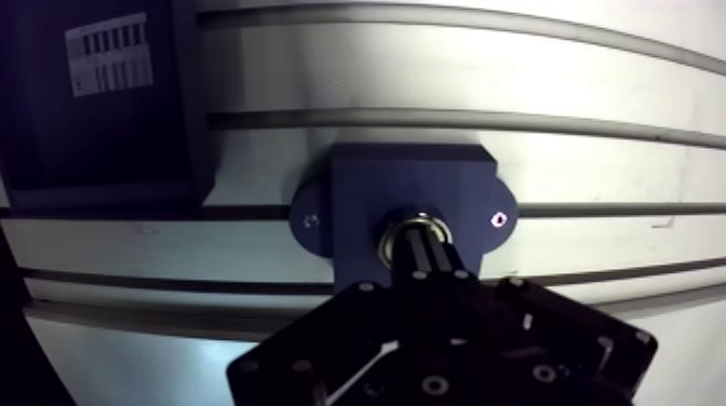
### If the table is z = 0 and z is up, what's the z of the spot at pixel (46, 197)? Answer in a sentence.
Its height is 3.0 centimeters.

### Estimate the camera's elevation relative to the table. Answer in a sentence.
It's 19.2 centimeters up.

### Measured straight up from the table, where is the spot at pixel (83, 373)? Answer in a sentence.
Its height is 1.6 centimeters.

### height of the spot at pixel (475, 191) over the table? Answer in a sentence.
It's 2.5 centimeters up.

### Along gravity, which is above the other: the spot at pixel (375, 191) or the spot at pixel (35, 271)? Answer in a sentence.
The spot at pixel (375, 191) is higher.

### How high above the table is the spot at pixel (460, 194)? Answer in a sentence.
Its height is 2.5 centimeters.

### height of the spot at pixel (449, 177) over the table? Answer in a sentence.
Its height is 2.4 centimeters.

